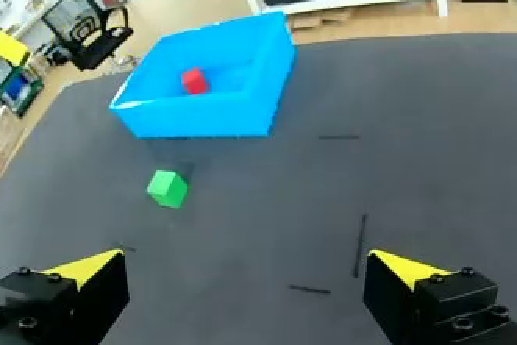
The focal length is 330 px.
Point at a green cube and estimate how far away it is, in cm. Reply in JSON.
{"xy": [166, 189], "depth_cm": 35.2}
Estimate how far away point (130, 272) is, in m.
0.329
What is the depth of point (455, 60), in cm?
34.9
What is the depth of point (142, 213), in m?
0.383
